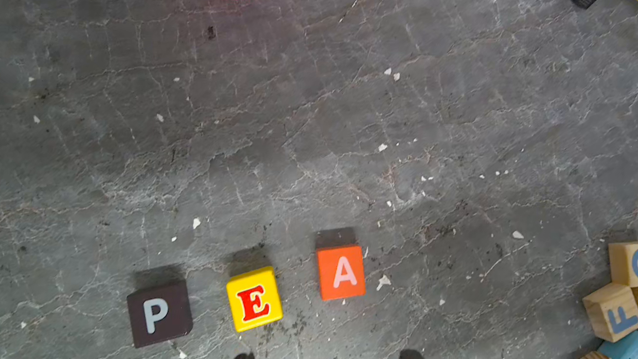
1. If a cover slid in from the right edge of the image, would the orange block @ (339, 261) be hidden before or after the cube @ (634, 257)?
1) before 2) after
2
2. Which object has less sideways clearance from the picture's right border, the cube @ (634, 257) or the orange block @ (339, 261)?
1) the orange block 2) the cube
2
